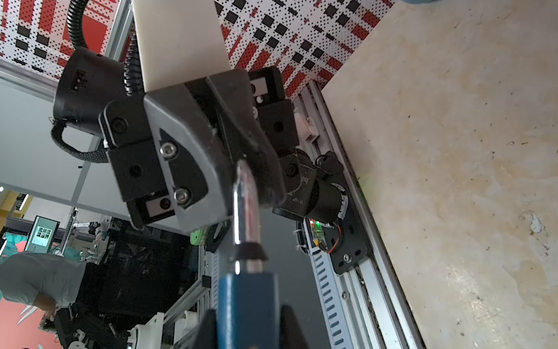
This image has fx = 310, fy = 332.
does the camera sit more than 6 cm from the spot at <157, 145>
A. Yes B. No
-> A
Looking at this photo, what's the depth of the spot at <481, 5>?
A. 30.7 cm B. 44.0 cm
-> B
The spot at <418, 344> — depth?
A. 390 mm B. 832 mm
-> A
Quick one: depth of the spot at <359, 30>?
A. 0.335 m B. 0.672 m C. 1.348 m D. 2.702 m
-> B
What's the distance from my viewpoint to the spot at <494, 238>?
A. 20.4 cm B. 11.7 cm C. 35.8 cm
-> C
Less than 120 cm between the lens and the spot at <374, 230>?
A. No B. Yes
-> B
